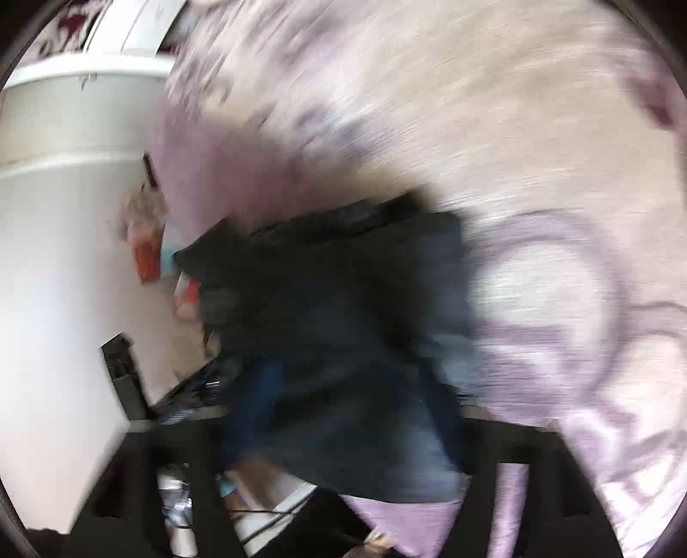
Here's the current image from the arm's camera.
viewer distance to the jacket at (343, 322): 157mm
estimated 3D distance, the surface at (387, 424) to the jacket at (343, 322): 70mm
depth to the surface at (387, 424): 150mm
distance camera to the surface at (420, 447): 143mm
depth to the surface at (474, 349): 148mm
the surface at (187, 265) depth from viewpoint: 172mm
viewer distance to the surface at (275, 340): 162mm
